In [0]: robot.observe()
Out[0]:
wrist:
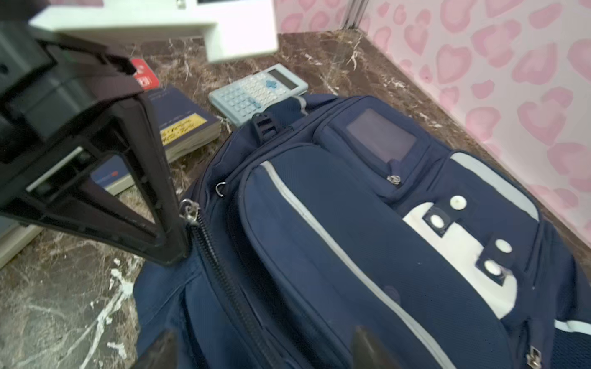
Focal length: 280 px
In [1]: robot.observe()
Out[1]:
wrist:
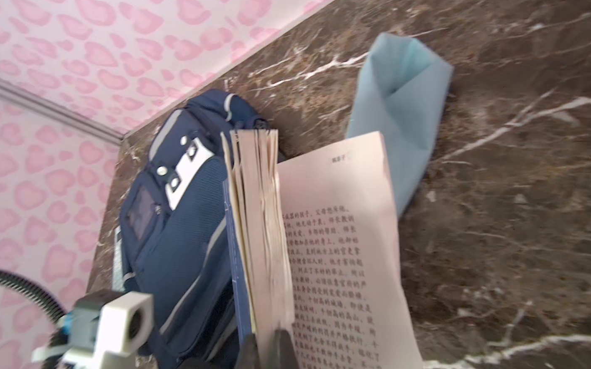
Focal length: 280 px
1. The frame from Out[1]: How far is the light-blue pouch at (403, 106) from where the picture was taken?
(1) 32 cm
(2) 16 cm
(1)
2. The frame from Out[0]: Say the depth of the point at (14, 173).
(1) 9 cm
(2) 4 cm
(1)
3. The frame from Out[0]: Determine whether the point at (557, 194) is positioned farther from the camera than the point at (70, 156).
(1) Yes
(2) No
(1)
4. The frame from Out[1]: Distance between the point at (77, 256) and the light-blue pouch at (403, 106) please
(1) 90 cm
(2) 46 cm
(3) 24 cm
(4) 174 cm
(1)
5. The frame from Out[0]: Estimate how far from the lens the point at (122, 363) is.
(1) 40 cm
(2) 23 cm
(2)
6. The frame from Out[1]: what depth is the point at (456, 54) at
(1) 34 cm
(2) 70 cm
(1)
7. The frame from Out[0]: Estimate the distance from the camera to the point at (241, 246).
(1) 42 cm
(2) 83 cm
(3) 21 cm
(3)
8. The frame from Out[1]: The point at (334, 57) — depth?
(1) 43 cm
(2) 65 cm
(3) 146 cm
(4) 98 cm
(1)
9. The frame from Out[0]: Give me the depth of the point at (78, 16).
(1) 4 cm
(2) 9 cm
(2)
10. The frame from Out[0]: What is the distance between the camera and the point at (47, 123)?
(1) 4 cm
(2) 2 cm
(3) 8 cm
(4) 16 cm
(3)
